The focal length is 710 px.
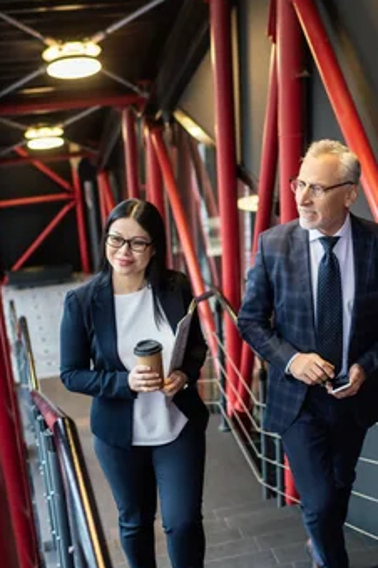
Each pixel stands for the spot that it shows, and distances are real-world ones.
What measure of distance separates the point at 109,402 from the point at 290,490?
191 cm

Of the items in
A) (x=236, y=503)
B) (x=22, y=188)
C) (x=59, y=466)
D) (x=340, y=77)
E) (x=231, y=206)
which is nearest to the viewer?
(x=59, y=466)

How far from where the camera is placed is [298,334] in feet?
7.32

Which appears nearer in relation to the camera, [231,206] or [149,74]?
[231,206]

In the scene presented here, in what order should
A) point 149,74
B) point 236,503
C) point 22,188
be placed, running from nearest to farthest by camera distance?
point 236,503 < point 149,74 < point 22,188

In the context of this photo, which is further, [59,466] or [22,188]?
[22,188]

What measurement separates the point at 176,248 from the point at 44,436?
26.3ft

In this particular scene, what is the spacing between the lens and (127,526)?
2.40m

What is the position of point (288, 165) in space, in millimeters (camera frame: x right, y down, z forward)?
(549, -650, 3935)

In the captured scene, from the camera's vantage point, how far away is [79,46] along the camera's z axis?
593 centimetres

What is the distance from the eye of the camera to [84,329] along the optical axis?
223cm

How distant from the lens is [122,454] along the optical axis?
89.8 inches

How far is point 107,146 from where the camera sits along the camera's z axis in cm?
1298

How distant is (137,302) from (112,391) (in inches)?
11.1

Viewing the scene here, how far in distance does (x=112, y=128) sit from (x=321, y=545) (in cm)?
1038

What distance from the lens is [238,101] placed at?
536cm

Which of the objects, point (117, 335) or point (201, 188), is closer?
point (117, 335)

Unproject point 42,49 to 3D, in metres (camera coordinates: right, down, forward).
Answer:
(-1.48, -2.37, 7.50)

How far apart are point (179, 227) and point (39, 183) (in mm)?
9352

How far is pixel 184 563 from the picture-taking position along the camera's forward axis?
235 cm

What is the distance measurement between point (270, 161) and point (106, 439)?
8.79 feet

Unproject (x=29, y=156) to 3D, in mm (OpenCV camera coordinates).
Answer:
(-3203, -2541, 14748)

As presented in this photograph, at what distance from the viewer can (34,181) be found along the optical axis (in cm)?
1627
